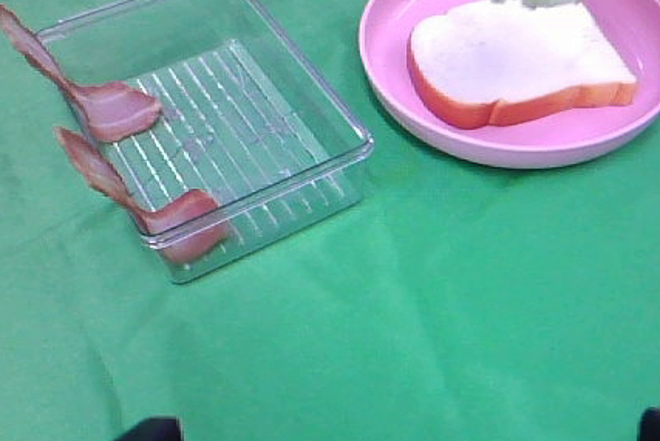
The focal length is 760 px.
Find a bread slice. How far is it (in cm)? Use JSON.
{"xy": [489, 61], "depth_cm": 48.9}
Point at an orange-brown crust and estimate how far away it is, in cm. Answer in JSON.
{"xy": [464, 115], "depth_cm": 47.4}
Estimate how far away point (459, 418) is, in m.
0.375
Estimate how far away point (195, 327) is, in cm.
40.2
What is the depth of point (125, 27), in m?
0.489
